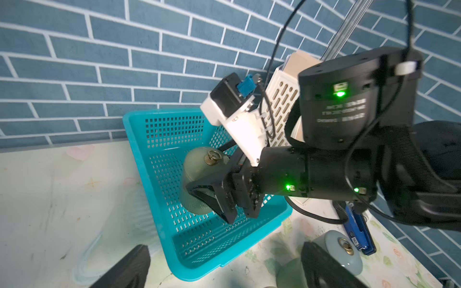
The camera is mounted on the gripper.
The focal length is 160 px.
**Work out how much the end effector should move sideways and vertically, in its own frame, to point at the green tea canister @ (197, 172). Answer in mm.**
41 millimeters to the left; 39 millimeters down

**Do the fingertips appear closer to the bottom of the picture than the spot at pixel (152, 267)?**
no

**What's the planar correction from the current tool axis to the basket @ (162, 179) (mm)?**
158 millimeters to the left; 148 millimeters down

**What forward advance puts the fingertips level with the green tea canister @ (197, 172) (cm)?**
13 centimeters

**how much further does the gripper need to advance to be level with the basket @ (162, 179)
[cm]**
27 centimeters

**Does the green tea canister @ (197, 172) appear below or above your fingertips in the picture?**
above

